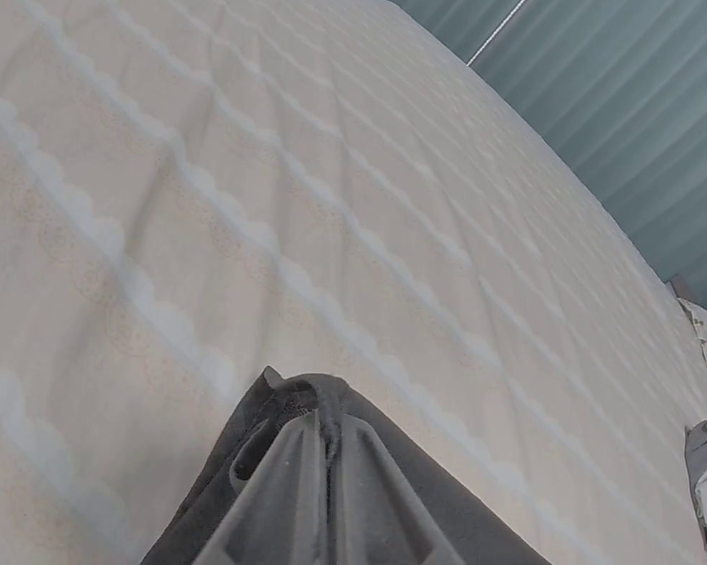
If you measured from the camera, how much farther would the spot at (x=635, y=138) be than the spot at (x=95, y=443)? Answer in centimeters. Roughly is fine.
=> Approx. 105 centimeters
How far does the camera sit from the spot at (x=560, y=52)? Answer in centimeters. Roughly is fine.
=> Approx. 111 centimeters
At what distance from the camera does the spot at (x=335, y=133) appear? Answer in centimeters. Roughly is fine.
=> Approx. 33 centimeters
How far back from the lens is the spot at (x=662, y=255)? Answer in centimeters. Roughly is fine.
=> Approx. 137 centimeters
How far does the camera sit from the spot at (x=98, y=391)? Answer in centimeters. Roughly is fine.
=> Approx. 13 centimeters
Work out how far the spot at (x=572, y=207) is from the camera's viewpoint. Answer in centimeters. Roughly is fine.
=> Approx. 73 centimeters
